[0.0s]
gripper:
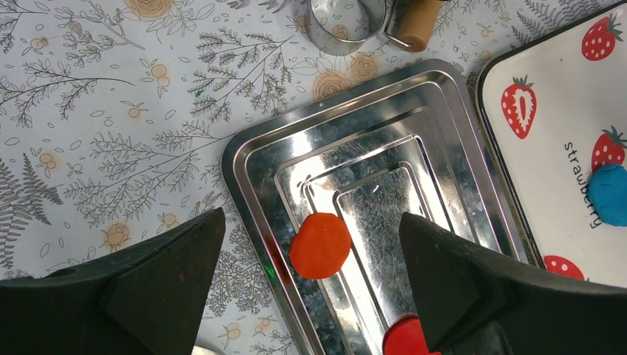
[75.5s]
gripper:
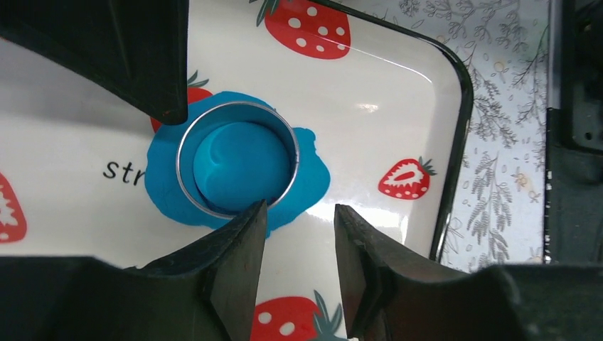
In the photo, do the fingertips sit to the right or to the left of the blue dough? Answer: Right
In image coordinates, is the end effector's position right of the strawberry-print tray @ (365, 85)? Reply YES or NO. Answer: NO
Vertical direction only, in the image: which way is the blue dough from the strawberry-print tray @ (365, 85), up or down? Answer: Down
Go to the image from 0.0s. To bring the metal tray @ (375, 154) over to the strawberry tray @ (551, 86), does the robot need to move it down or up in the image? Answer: Up
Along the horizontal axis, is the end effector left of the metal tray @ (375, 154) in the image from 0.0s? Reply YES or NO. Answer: YES
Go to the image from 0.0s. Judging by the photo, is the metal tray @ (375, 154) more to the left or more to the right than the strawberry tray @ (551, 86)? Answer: Left
